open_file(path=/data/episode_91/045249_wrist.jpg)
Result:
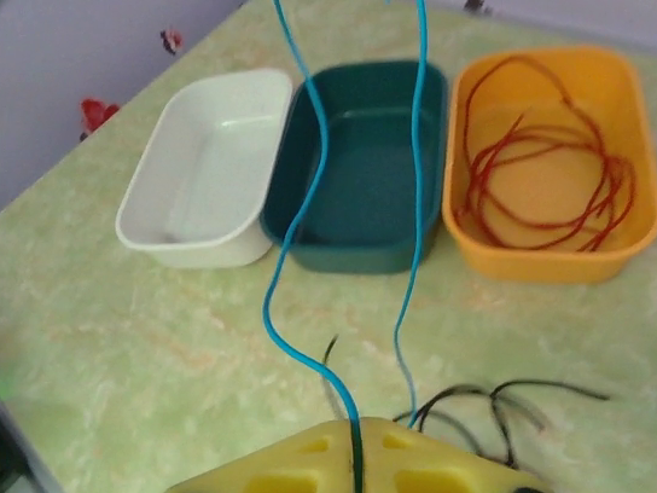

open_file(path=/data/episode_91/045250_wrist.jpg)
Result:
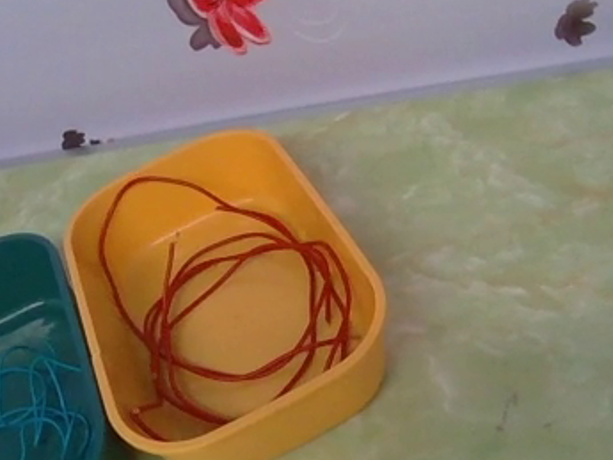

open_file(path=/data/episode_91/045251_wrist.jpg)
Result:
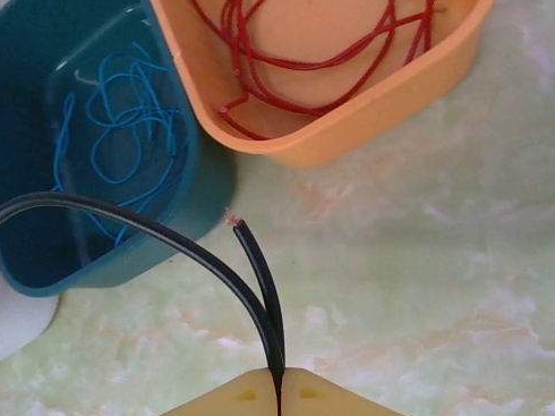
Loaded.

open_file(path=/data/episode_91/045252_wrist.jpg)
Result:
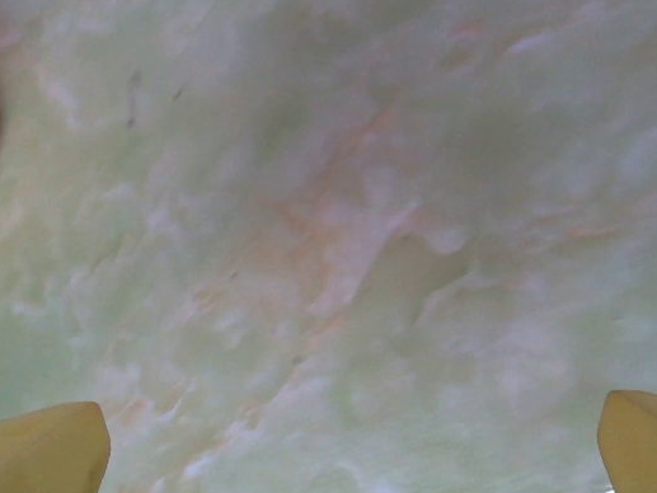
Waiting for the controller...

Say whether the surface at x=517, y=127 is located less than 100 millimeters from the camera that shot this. no
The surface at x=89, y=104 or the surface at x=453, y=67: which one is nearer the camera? the surface at x=453, y=67
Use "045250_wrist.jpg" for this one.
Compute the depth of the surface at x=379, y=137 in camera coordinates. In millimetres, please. around 571 millimeters
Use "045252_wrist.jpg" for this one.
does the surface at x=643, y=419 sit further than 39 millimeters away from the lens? yes
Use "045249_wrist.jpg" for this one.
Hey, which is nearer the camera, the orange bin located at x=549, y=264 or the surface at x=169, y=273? the orange bin located at x=549, y=264
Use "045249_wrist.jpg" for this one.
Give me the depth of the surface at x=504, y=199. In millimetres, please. around 451 millimeters
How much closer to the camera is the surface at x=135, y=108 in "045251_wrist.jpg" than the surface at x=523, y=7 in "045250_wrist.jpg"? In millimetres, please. 229 millimeters
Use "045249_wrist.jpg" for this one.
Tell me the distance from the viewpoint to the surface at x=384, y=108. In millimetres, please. around 550 millimeters
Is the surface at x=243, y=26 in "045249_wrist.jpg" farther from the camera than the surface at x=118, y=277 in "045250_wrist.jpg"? yes
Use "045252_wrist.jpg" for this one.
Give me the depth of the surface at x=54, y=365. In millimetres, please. around 222 millimeters
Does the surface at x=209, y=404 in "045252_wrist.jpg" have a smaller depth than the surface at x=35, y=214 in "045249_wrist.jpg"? yes
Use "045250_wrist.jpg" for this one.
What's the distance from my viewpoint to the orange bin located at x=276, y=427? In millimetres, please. around 357 millimeters
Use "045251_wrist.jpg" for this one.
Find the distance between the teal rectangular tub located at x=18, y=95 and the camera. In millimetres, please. around 372 millimeters
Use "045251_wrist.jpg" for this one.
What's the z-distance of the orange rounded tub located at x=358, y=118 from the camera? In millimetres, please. around 215 millimeters
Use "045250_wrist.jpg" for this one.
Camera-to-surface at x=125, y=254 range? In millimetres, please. around 524 millimeters
